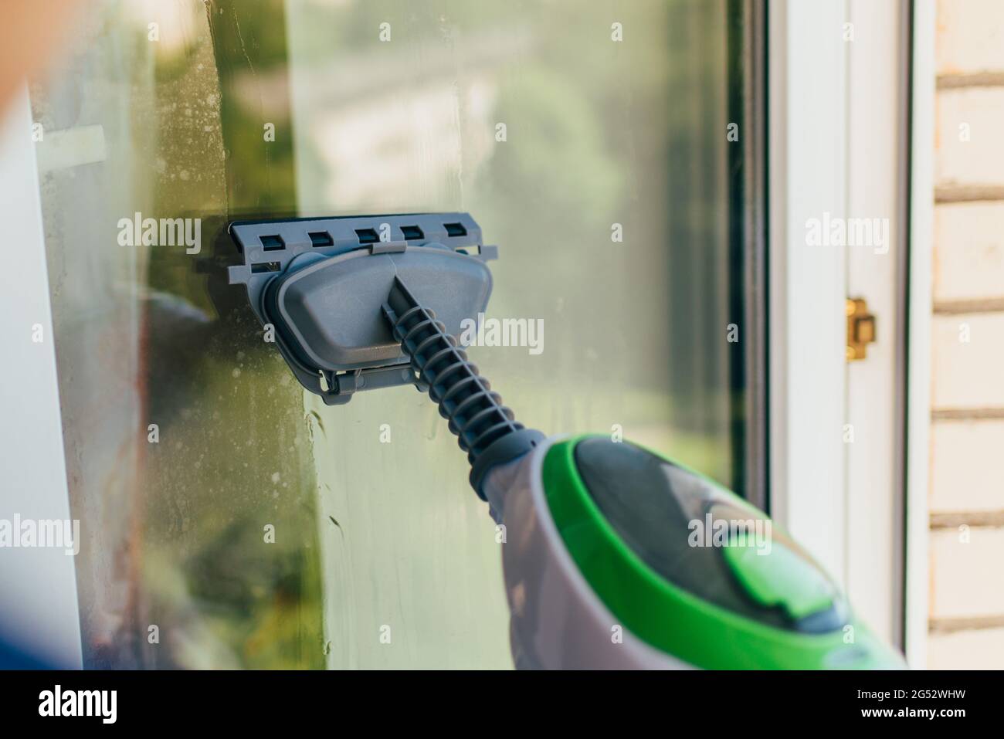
The real-world width of the flexible ribbed hose is close to 1.1 inches.
The longest visible dimension of the grey squeegee attachment at (355, 289) is 6.2 inches.
The 3D distance between the flexible ribbed hose at (448, 375) and the grey squeegee attachment at (355, 289) comes to 4.0 inches.
In camera coordinates, the brass window latch has a depth of 38.6 inches.
The width of the brass window latch is 0.8 inches.
